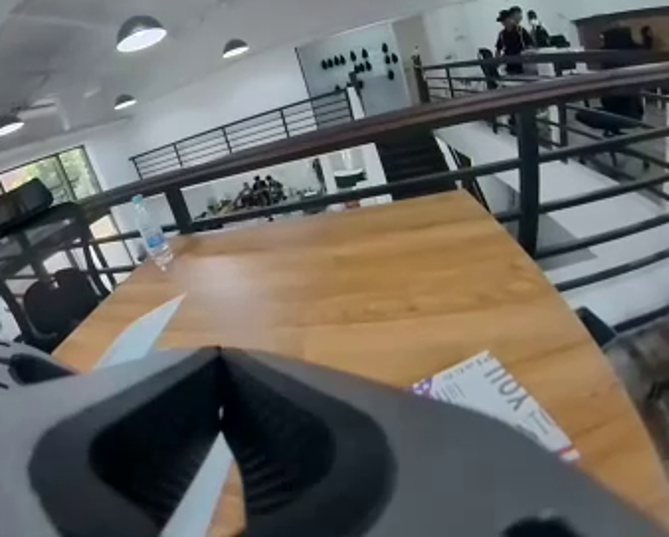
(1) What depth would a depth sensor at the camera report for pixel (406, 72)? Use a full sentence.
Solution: Seen from the camera, pixel (406, 72) lies at a depth of 21.2 feet.
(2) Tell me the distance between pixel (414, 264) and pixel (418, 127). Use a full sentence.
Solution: In the real scene, pixel (414, 264) and pixel (418, 127) are separated by 1.6 feet, point to point.
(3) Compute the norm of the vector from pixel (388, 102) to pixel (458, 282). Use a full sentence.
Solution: As the crow flies, pixel (388, 102) to pixel (458, 282) is 24.4 feet.
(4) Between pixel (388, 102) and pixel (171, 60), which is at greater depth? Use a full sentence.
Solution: Comparing pixel (388, 102) with pixel (171, 60), the object at greater depth is pixel (388, 102).
